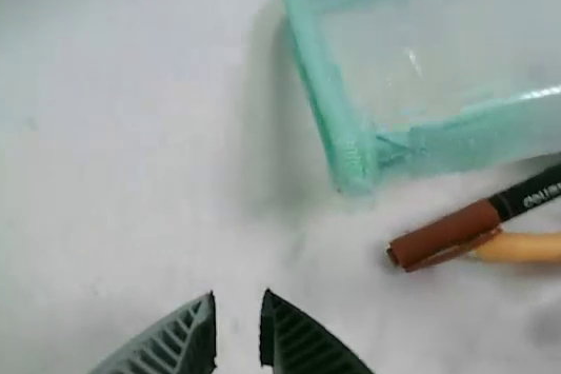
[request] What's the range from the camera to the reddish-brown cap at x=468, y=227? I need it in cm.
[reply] 17.2 centimetres.
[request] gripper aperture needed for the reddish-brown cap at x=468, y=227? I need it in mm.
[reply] 14 millimetres, roughly.
